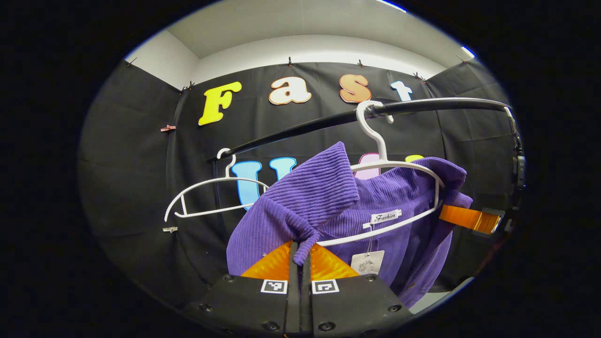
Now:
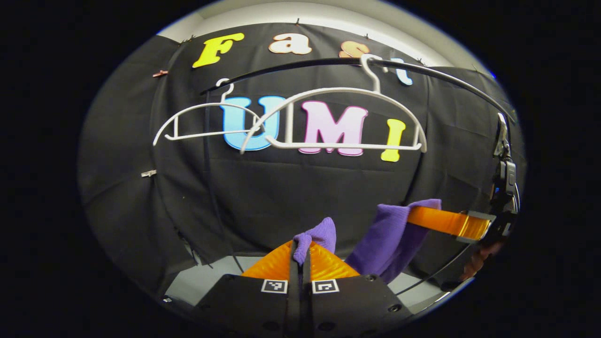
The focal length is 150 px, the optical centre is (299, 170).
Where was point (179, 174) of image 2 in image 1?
[199, 233]
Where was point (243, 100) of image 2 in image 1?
[253, 164]
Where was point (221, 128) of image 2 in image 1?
[236, 194]
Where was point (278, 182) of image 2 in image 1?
hidden
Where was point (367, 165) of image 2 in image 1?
hidden
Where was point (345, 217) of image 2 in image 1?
hidden
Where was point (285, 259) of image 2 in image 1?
on the gripper
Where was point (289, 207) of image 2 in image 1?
hidden
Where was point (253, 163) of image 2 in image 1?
hidden
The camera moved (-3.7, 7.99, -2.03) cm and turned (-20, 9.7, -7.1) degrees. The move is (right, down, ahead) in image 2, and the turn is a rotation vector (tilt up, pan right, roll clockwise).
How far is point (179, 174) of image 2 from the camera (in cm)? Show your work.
Match in image 1: (199, 233)
Lens distortion: too large to triangulate
Estimated depth ≈ 69.4 cm
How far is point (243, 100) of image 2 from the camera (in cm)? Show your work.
Match in image 1: (253, 164)
Lens distortion: too large to triangulate
Estimated depth ≈ 61.1 cm
